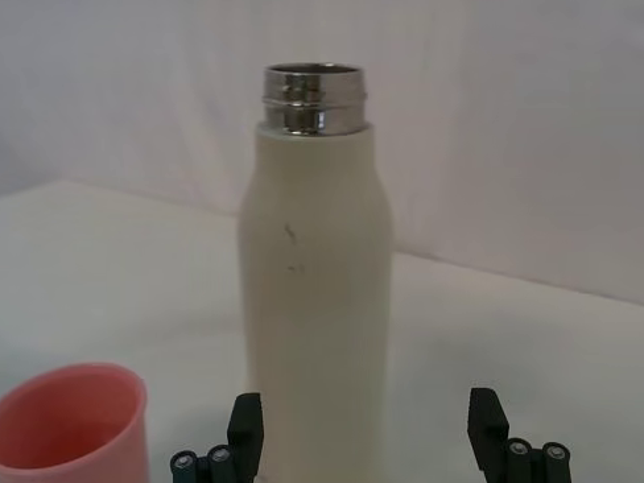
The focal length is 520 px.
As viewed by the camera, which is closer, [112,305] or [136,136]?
[112,305]

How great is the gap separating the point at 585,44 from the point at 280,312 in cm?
34.9

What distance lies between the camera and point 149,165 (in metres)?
0.682

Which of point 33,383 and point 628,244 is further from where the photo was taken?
point 628,244

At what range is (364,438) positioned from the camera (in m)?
0.247

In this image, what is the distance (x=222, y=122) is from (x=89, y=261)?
0.210m

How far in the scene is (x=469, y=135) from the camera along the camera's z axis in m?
0.472

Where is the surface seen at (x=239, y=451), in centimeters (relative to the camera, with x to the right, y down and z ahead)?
(-2.4, 6.1, 15.2)

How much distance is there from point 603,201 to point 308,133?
13.92 inches

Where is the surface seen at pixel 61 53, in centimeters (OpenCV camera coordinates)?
(-33.4, -24.1, 67.6)

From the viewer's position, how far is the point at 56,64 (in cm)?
68.8

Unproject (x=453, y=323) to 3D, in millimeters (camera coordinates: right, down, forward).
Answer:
(113, 71, 441)

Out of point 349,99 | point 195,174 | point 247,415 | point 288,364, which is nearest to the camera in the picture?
point 247,415

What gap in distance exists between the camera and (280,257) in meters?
0.200

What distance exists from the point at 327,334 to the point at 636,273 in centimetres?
36.8

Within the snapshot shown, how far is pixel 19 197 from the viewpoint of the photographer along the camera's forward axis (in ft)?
2.470

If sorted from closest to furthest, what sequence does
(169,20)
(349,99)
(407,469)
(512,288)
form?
(349,99) → (407,469) → (512,288) → (169,20)

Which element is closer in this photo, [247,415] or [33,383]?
[247,415]

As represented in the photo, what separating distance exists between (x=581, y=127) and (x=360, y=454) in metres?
0.331

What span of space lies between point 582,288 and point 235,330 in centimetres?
32.3

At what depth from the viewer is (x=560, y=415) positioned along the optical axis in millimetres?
338

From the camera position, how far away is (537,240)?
482mm

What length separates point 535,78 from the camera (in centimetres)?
42.7
